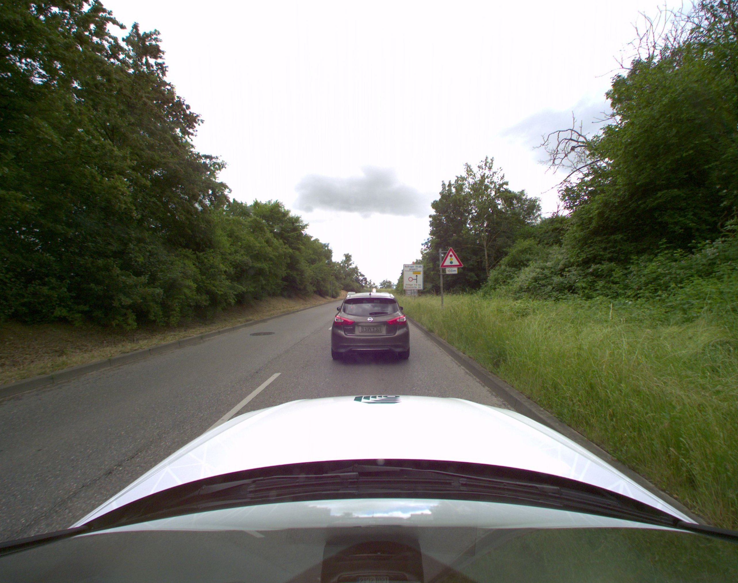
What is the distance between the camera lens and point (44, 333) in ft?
22.0

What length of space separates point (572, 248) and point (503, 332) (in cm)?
1285

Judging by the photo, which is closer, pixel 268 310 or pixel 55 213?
pixel 55 213

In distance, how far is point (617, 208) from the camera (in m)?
11.6

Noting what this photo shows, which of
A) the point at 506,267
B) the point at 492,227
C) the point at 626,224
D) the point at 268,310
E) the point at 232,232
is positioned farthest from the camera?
the point at 492,227

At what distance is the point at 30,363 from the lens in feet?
18.3

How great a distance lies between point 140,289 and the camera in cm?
838

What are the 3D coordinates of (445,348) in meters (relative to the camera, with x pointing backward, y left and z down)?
(-7.12, -1.97, 1.44)

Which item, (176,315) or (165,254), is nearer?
(165,254)

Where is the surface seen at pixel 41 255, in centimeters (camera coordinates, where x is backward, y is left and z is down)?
(-716, 826, -89)

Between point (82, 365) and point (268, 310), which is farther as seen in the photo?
point (268, 310)

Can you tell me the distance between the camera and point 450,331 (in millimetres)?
7832

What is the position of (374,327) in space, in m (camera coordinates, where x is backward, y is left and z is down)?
(-5.91, -0.12, 0.76)

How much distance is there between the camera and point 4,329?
5.91 m

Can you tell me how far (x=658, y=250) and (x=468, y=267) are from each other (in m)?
22.8

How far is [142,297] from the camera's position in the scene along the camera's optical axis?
854 centimetres

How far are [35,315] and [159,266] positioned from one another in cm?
323

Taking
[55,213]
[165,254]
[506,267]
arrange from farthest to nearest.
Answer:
[506,267] → [165,254] → [55,213]

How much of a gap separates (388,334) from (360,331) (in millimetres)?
600

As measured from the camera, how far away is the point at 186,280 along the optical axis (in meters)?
9.73

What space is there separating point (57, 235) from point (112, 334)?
9.26 feet

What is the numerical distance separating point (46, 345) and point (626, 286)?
17.5m

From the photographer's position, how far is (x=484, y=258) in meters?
29.2
